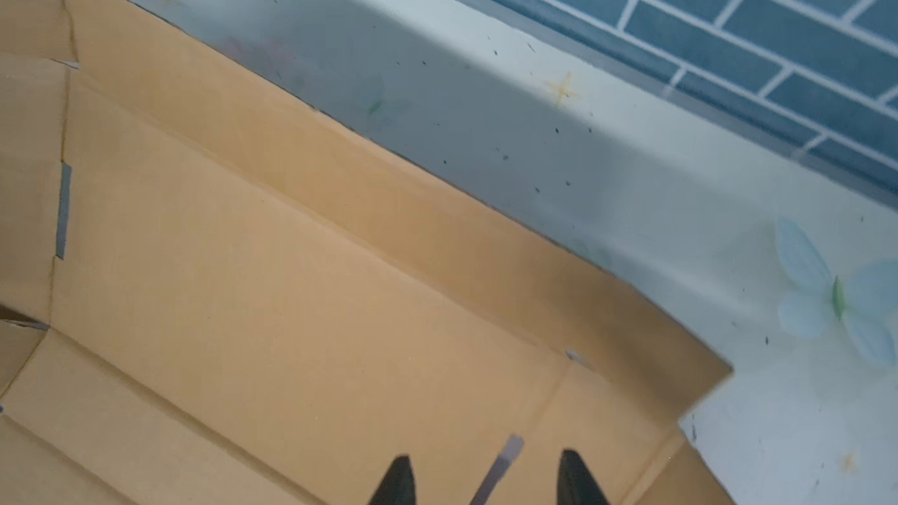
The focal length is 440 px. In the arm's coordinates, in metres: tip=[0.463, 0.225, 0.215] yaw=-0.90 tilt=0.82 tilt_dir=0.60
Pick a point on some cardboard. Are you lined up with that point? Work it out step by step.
Cardboard: pixel (299, 316)
Where the gripper would land, going straight down: (456, 429)
Error right in the picture: about -0.081 m
Error up in the picture: about 0.050 m
Picture right, in the arm's axes = (cos(yaw), sin(yaw)) = (cos(-0.90), sin(-0.90)) = (0.622, -0.783)
Picture up, in the arm's axes = (-sin(yaw), cos(yaw)) = (0.783, 0.622)
Move = error right * picture right + error up * picture up = -0.081 * (0.622, -0.783) + 0.050 * (0.783, 0.622) = (-0.011, 0.095) m
New position = tip + move = (0.463, 0.225) + (-0.011, 0.095) = (0.452, 0.320) m
Distance to move = sqrt((-0.011)^2 + 0.095^2) = 0.096 m
Lined up (within 0.02 m)? 0.096 >= 0.02, so no
